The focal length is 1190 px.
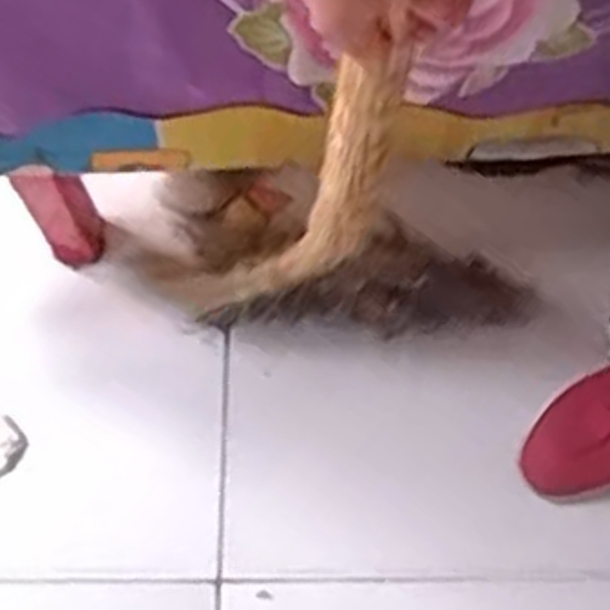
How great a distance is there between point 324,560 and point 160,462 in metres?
0.21

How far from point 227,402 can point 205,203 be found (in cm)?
20.7

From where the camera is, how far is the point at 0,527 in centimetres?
110.0

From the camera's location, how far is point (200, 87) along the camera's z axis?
898mm

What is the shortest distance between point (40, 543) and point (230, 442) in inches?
7.90

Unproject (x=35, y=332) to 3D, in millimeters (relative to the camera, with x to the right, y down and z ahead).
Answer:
(-261, 28, 1169)

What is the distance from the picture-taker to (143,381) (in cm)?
114.8

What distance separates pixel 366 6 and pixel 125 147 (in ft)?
1.61

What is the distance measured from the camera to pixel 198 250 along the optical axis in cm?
119.5

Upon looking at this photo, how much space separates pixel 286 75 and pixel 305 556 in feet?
1.73

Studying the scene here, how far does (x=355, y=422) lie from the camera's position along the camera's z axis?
1215 millimetres

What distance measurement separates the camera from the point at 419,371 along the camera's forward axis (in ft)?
4.06

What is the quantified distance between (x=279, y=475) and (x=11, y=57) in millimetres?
498

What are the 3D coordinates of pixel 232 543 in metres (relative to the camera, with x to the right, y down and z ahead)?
(-0.071, 0.234, 1.155)

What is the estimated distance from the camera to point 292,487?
3.896 ft

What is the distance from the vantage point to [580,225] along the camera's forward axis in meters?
1.22

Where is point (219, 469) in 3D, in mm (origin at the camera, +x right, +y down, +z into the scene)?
(-80, 155, 1114)

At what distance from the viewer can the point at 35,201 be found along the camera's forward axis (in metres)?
1.10
